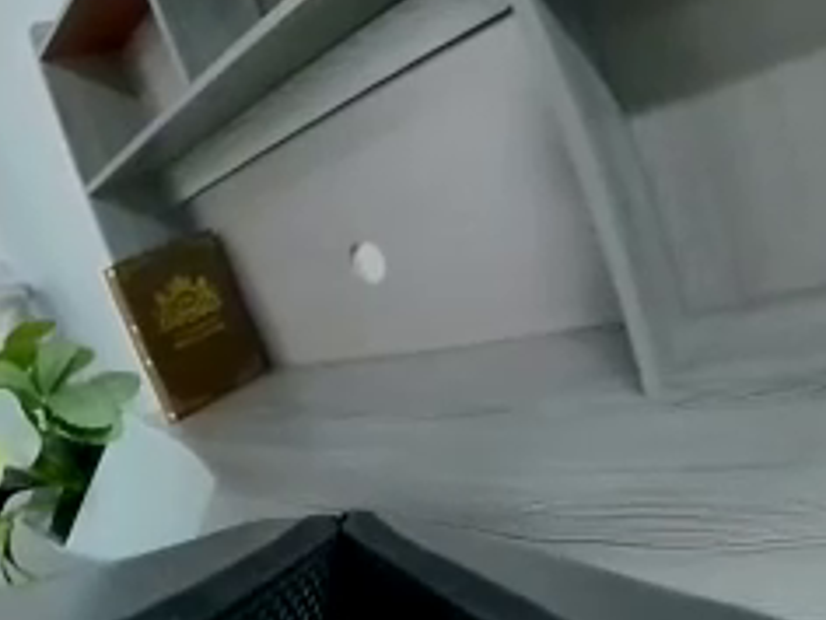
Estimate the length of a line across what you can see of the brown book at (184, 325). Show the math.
Physical span ≈ 15.7 cm
Edges: (137, 345), (244, 301)
Apparent span = √((244 − 137)² + (345 − 301)²) = 116 px
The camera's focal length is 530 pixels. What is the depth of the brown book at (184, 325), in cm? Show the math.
Depth = focal length × physical span ÷ apparent span = 530 × 15.7 ÷ 116 = 71.7 cm
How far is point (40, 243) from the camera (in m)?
1.276
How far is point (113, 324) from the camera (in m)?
1.105
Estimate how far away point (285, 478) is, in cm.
40.0
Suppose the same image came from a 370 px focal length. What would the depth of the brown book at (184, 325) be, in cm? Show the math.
Depth = focal length × physical span ÷ apparent span = 370 × 15.7 ÷ 116 = 50.1 cm
